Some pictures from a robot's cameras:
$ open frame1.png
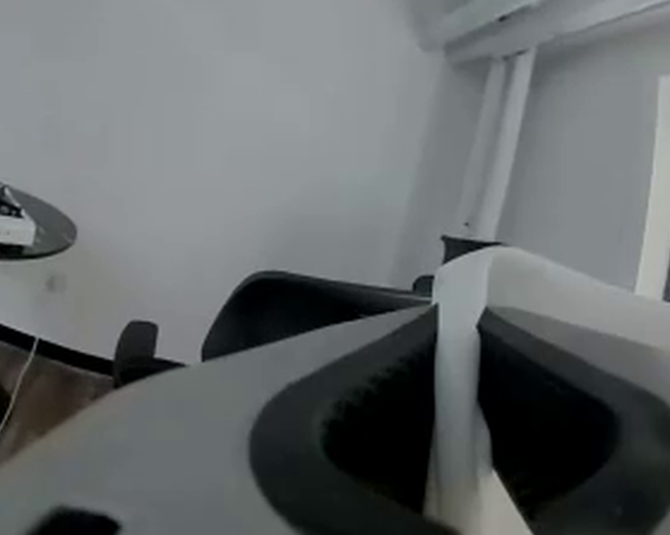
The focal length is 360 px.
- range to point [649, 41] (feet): 2.9
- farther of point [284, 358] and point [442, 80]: point [442, 80]
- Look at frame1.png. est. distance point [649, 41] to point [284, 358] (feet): 5.6
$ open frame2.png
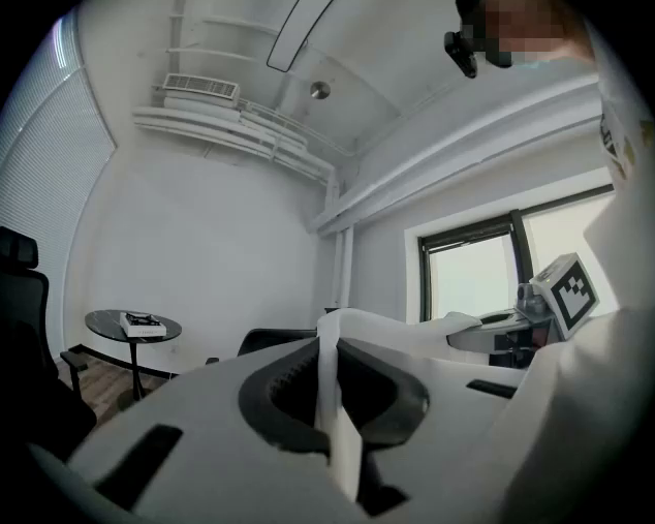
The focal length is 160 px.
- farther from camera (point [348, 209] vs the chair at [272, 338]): point [348, 209]
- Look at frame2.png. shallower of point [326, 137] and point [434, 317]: point [434, 317]
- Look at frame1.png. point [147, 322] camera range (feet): 3.3
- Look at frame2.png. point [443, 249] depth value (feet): 4.3
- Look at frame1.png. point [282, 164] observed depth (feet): 5.7
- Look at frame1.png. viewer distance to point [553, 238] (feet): 4.5
